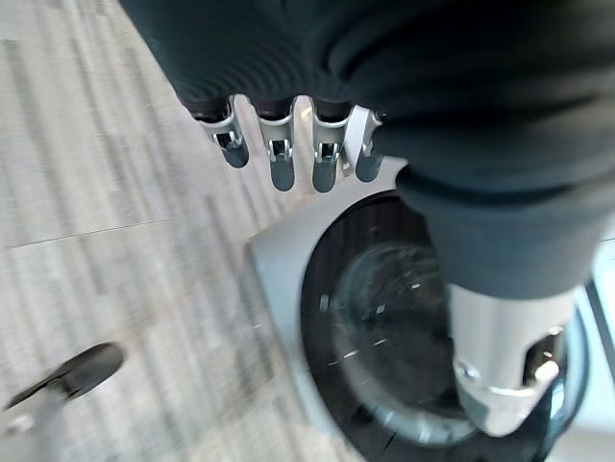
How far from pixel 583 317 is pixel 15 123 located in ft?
3.03

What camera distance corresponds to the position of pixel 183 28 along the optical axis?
6.6cm

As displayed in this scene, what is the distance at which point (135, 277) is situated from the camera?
610 millimetres

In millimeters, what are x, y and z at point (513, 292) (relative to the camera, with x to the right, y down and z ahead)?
(44, 10, 66)

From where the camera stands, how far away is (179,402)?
608mm

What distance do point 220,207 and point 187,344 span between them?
1.074 ft

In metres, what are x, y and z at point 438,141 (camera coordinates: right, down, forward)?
(0.024, -0.020, 0.057)

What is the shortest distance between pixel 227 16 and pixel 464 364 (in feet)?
0.33

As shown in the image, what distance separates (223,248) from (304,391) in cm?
40.9

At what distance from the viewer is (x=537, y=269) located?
6.1 cm

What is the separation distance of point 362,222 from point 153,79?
63.4 centimetres

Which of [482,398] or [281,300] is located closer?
[482,398]

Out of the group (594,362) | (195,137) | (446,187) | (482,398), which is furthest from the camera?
(195,137)

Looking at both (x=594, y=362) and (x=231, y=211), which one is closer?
(x=594, y=362)

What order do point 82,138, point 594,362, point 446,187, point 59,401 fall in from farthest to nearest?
point 82,138, point 59,401, point 594,362, point 446,187

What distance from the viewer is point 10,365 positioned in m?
0.47

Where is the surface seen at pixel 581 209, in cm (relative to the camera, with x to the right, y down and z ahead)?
(4.8, -0.7, 5.3)

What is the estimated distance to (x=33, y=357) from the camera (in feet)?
1.62

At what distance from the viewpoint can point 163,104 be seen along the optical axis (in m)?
0.73

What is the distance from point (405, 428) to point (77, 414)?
1.867ft

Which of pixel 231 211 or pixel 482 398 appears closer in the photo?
pixel 482 398

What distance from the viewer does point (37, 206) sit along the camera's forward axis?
21.36 inches

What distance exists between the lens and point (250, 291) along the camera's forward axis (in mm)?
745
